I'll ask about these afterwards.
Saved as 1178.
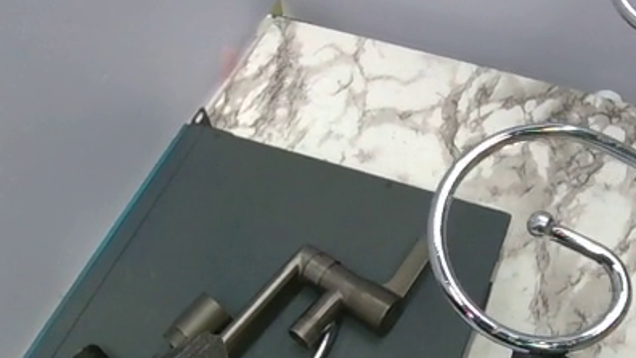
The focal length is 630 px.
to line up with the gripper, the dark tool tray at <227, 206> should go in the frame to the right.
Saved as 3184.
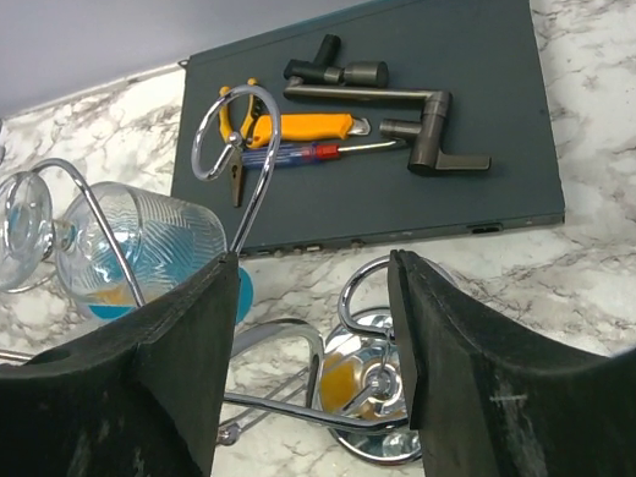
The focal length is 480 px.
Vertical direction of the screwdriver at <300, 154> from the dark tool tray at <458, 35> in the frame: down
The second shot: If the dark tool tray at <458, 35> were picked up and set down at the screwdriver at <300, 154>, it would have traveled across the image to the left.
